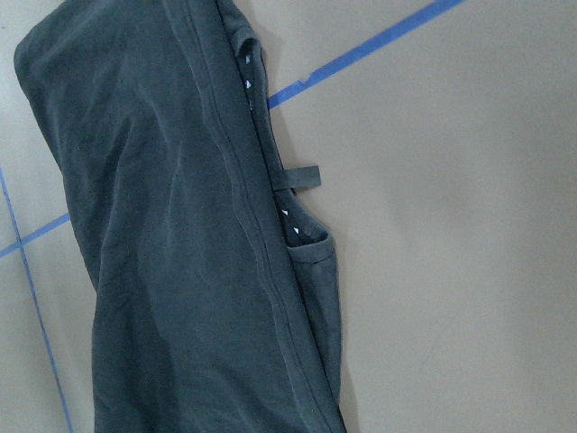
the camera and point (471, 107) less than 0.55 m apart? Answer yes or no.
Yes

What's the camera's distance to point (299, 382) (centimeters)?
36.1 cm

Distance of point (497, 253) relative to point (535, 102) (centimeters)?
9.8 cm

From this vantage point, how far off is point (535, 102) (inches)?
10.1 in

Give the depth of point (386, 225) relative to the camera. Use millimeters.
313 mm

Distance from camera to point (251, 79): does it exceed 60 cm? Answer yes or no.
No

